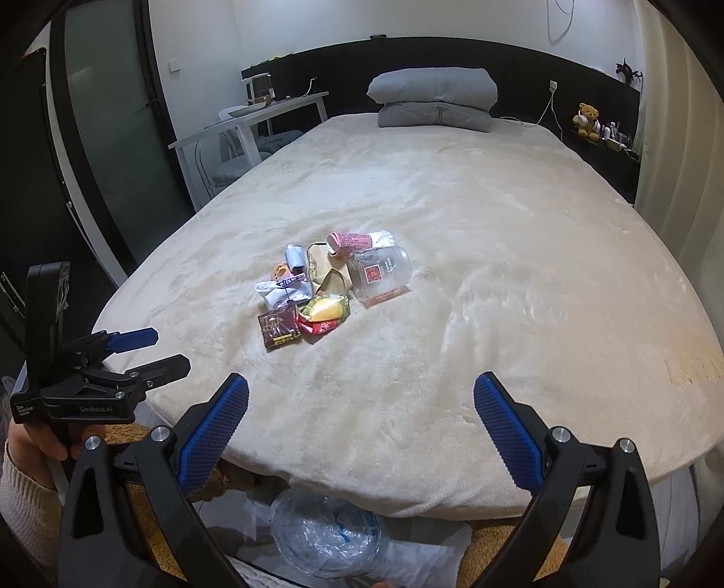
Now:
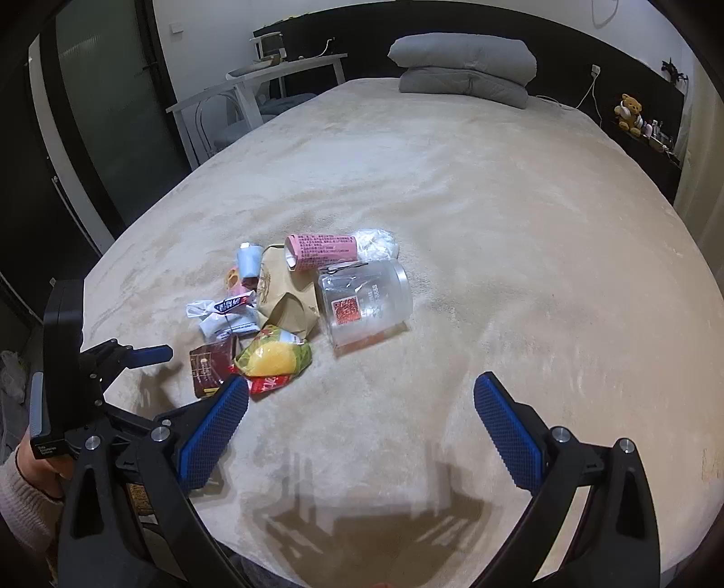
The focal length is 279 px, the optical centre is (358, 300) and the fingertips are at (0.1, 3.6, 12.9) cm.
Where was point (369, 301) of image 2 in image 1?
[386, 268]
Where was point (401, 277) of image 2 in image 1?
[403, 255]
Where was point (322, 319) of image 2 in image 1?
[353, 288]
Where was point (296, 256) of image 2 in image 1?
[337, 245]
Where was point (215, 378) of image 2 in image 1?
[282, 329]
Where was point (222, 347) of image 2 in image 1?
[286, 308]
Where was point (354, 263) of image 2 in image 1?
[373, 248]
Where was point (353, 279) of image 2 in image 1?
[375, 255]
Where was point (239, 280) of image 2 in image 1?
[287, 270]
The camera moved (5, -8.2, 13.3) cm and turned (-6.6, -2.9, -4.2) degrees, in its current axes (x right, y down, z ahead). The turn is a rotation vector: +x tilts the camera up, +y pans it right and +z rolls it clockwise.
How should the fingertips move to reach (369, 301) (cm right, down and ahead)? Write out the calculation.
In image 1: (386, 268)
Lens distortion: small
Without the rotation = (386, 268) rotated by (6.6, 2.9, 4.2) degrees = (405, 237)
Shift in y = 237 - 301 = -64 px
Pixels from centre = 237 - 300 = -63 px
Depth = (focal length · move down - pixels from centre · move ahead) / shift = (279 · (-8.2) - (-63) · 13.3) / (-64) = (-2287.8 - (-837.9)) / (-64) = -1449.9 / (-64) = 22.7 cm
Right of the camera = (x - centre x) · depth / focal length = (369 - 358) · 22.7 / 279 = 0.9 cm
Down from the camera = (y - centre y) · depth / focal length = (301 - 300) · 22.7 / 279 = 0.1 cm
From the fingertips = (right, down, depth) - fingertips = (0.9, 0.1, 22.7) - (0.1, 3.6, 12.9) = (0.8, -3.5, 9.8) cm
If I closed now, would that point be between the fingertips? no
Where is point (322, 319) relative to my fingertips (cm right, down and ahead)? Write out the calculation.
In image 1: (353, 288)
Lens distortion: small
Without the rotation = (353, 288) rotated by (6.6, 2.9, 4.2) degrees = (369, 256)
Shift in y = 256 - 319 = -63 px
Pixels from centre = 256 - 300 = -44 px
Depth = (focal length · move down - pixels from centre · move ahead) / shift = (279 · (-8.2) - (-44) · 13.3) / (-63) = (-2287.8 - (-585.2)) / (-63) = -1702.6 / (-63) = 27.0 cm
Right of the camera = (x - centre x) · depth / focal length = (322 - 358) · 27.0 / 279 = -3.5 cm
Down from the camera = (y - centre y) · depth / focal length = (319 - 300) · 27.0 / 279 = 1.8 cm
From the fingertips = (right, down, depth) - fingertips = (-3.5, 1.8, 27.0) - (0.1, 3.6, 12.9) = (-3.6, -1.8, 14.1) cm
If I closed now, would that point be between the fingertips? no
